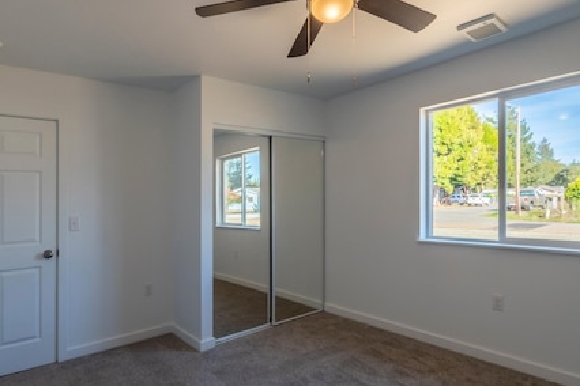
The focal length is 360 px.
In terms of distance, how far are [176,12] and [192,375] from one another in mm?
2530

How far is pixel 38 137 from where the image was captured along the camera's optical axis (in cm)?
287

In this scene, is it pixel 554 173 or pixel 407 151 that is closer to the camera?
pixel 554 173

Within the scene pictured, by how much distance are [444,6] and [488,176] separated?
4.99 ft

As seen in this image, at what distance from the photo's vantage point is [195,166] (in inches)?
126

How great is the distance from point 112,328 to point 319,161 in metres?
2.76

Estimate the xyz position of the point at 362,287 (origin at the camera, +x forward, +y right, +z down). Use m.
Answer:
(3.90, 0.75, 0.99)

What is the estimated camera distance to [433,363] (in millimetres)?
2982

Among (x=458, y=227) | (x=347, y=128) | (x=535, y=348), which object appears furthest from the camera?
(x=347, y=128)

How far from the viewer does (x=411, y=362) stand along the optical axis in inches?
118

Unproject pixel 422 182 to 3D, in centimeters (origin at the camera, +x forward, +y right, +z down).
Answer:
(347, 121, -10)

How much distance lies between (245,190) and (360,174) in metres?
1.27

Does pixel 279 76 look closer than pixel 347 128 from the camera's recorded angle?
Yes

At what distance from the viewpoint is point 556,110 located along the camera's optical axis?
2806 mm

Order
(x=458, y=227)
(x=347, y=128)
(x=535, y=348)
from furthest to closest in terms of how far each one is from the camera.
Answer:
1. (x=347, y=128)
2. (x=458, y=227)
3. (x=535, y=348)

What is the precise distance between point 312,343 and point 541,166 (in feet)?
7.65

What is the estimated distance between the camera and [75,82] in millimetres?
3051

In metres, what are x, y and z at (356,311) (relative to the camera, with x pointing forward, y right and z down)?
(3.95, 0.69, 1.27)

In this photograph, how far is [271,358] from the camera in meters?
3.02

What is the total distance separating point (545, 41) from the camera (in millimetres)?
2719

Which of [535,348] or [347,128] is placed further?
[347,128]

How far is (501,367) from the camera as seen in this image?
292cm

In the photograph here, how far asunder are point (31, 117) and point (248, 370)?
8.84 feet
